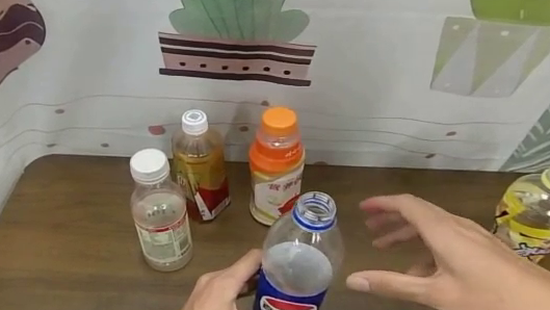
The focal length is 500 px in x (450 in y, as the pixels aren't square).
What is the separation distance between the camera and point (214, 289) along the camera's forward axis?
16.66 inches

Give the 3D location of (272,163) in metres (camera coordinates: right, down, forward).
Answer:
(-0.004, 0.011, 0.599)

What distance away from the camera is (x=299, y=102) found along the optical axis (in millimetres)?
660

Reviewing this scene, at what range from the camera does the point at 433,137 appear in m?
0.718

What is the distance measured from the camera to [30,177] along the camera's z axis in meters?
0.729

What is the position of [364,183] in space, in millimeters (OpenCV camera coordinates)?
(140, 49, 828)

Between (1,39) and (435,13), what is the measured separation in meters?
0.494

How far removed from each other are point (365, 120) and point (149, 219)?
12.76 inches

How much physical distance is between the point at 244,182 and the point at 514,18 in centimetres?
40.6

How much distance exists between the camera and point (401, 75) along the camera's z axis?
62.4 cm

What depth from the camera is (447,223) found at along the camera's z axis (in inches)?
14.43

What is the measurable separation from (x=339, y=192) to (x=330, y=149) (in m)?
0.131

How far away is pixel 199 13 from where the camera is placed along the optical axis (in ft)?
1.801

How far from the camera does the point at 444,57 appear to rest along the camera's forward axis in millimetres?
602

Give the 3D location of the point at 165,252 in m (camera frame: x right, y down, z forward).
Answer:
(-0.132, 0.130, 0.594)

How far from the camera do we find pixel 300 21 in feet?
1.828
